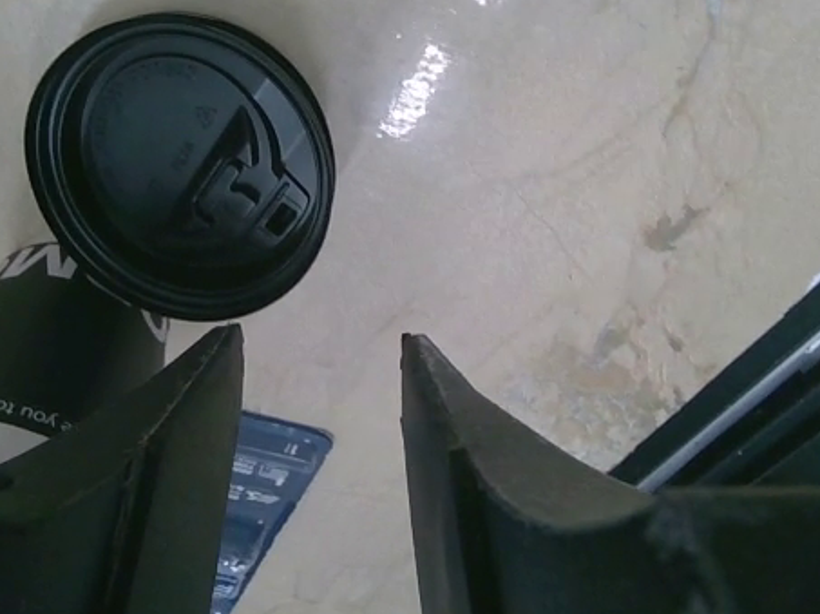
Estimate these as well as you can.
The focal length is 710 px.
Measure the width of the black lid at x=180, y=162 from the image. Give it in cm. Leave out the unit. 9.1
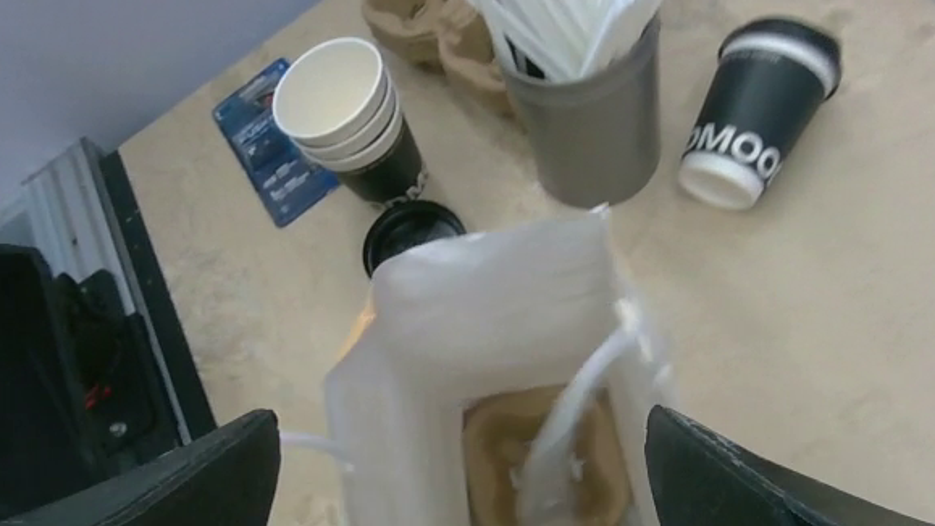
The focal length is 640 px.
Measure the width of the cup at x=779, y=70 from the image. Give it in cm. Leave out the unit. 7.2
